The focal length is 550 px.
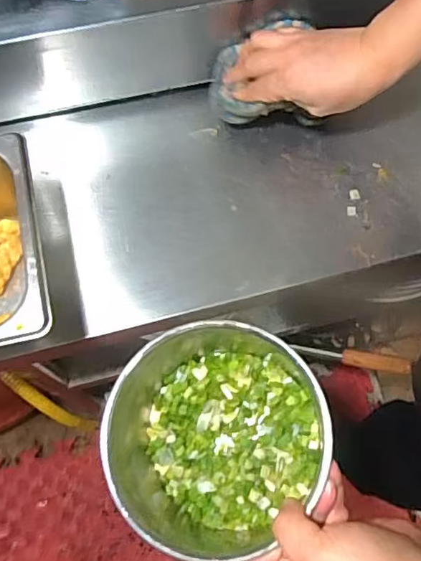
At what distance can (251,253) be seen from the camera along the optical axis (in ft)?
1.726

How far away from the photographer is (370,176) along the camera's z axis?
547 mm

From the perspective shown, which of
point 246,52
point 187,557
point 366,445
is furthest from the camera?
point 366,445

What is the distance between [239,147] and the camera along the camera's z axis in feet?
1.852

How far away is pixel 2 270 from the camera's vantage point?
501 mm

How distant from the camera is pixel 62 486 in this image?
1130 millimetres

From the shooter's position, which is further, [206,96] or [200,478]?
[206,96]

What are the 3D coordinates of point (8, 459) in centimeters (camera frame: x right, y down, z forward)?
(-43.9, 38.8, 119.9)

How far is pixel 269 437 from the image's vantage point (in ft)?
1.465

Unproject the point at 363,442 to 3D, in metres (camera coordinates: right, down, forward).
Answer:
(0.302, 0.320, 1.079)

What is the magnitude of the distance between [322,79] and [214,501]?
1.163 feet

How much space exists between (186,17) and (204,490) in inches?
16.09

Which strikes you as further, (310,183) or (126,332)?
(310,183)

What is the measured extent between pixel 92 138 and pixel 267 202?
20.1cm

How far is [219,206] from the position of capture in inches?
21.39

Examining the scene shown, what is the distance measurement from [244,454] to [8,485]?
91.9 centimetres

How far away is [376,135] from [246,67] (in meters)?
0.160

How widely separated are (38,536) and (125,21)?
1028 mm

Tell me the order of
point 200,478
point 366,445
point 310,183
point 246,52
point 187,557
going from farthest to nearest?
point 366,445, point 310,183, point 246,52, point 200,478, point 187,557

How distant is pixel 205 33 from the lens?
0.521 m

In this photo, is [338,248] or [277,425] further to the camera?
[338,248]

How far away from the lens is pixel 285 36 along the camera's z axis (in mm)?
480

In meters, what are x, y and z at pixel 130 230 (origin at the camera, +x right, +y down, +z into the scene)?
(-0.077, -0.049, 0.534)
